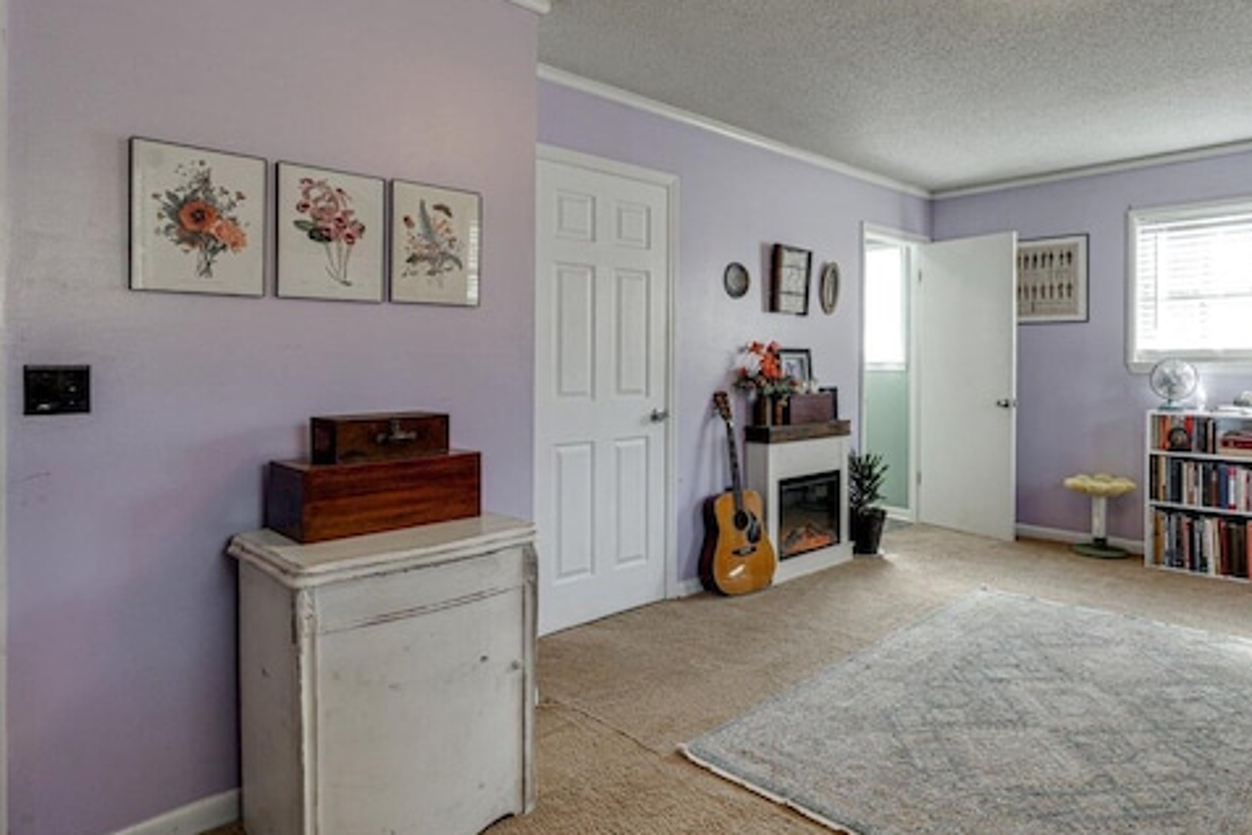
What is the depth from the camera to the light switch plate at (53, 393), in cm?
182.3
